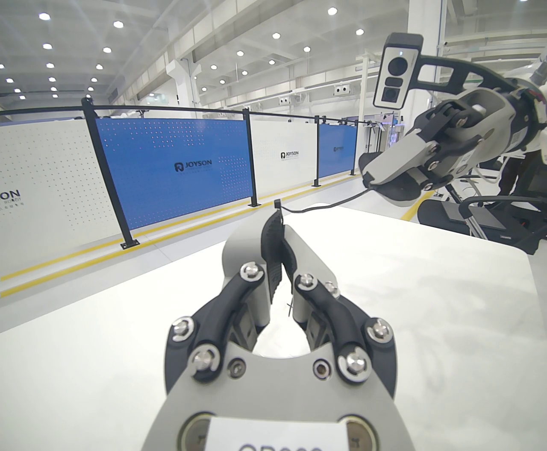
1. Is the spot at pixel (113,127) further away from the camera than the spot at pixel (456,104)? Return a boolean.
true
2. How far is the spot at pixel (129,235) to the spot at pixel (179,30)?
about 14.9ft
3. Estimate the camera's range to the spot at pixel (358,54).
about 14.6ft
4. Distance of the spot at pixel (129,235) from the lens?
about 5.7ft
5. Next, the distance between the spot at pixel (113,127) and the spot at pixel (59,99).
about 21.4ft
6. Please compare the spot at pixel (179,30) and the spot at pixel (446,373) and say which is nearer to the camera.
the spot at pixel (446,373)
